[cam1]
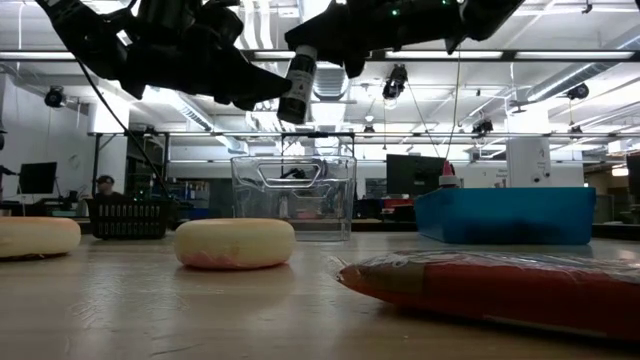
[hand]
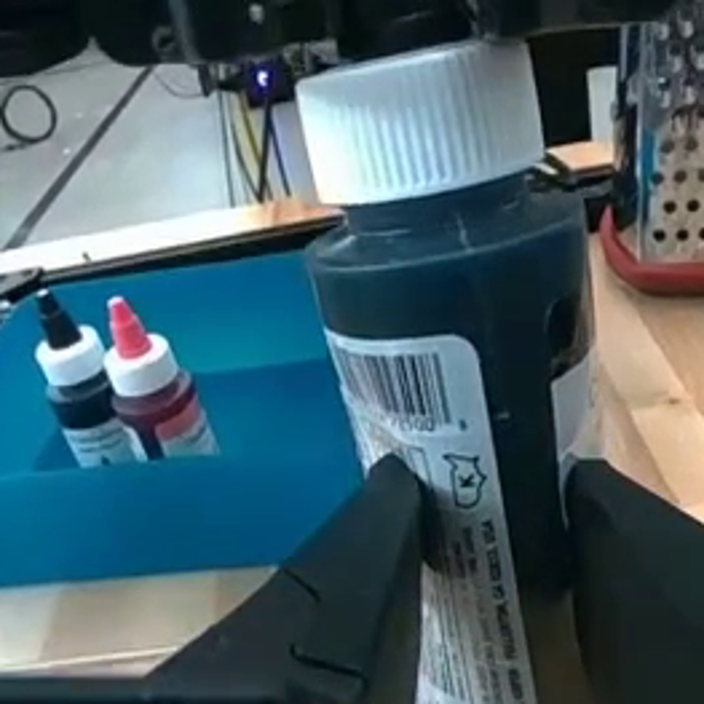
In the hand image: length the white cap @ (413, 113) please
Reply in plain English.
Best guess, 1.0 in.

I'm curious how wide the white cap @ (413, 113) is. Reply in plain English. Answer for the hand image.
About 0.6 in, judging by the image.

